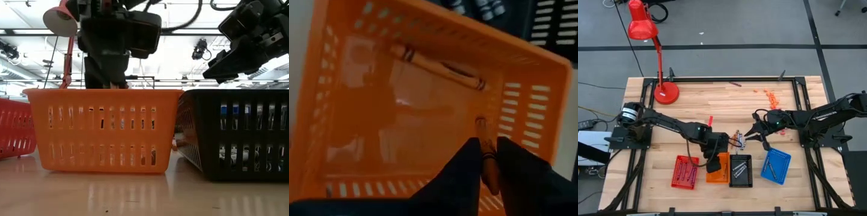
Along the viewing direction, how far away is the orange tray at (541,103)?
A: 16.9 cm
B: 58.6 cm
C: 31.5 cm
A
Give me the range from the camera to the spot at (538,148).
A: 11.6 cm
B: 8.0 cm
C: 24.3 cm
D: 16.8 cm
D
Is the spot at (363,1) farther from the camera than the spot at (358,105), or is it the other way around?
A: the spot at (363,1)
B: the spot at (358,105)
B
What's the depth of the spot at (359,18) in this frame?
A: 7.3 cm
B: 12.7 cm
B
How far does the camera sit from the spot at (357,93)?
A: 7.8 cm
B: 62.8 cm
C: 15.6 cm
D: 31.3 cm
C
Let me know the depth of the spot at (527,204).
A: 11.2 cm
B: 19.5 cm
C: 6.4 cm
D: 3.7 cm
C
